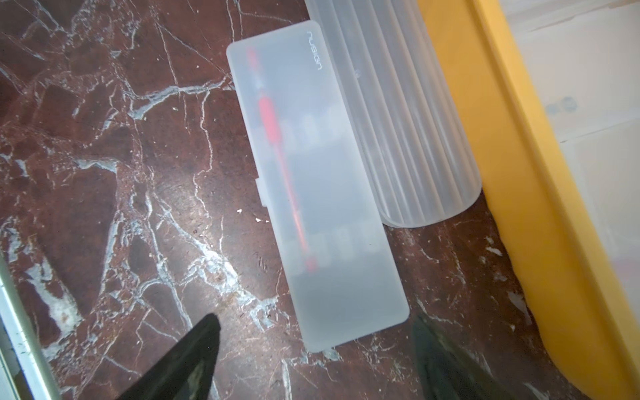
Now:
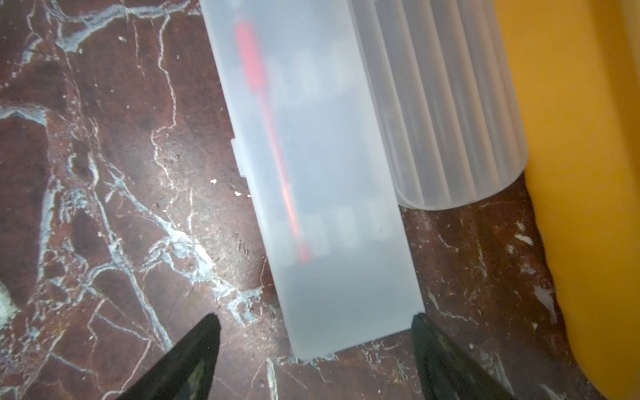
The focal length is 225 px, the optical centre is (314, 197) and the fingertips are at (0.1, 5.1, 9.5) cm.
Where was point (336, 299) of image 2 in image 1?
[338, 301]
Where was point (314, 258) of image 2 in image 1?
[319, 268]
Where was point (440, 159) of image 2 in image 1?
[414, 188]
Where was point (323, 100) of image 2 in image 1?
[323, 147]
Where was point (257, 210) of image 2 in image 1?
[275, 231]
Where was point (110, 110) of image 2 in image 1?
[164, 160]
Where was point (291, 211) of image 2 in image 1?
[300, 231]
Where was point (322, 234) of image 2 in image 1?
[325, 248]
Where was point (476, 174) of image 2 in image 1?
[443, 198]
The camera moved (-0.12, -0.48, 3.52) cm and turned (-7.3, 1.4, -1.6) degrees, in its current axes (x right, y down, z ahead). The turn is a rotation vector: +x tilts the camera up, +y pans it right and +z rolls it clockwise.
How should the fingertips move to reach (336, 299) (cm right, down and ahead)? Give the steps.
In image 1: (338, 301)
Lens distortion: small
With the camera's turn undone = (338, 301) rotated by (7.3, -1.4, 1.6) degrees = (329, 268)
Parallax in y = 268 − 299 = -31 px
Pixels from centre = 268 − 197 = 71 px
Depth = (focal length × move down − pixels from centre × move ahead) / parallax = (225 × (-0.48) − 71 × 3.52) / (-31) = (-108 − 249.92) / (-31) = -357.92 / (-31) = 11.5 cm
Right of the camera ≈ 1.2 cm
Down from the camera ≈ 4.9 cm
From the fingertips = (right, down, depth) − fingertips = (1.2, 4.9, 11.5) − (0.1, 5.1, 9.5) = (1.1, -0.2, 2.0) cm
Would the fingertips close on that exact spot? no
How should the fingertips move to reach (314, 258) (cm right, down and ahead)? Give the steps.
In image 1: (319, 268)
Lens distortion: small, but non-square pixels can throw off triangulation
Estimated depth ≈ 11.2 cm
Right of the camera ≈ 0.0 cm
Down from the camera ≈ 2.8 cm
From the fingertips = (right, down, depth) − fingertips = (0.0, 2.8, 11.2) − (0.1, 5.1, 9.5) = (-0.1, -2.3, 1.7) cm
Would the fingertips close on that exact spot? no
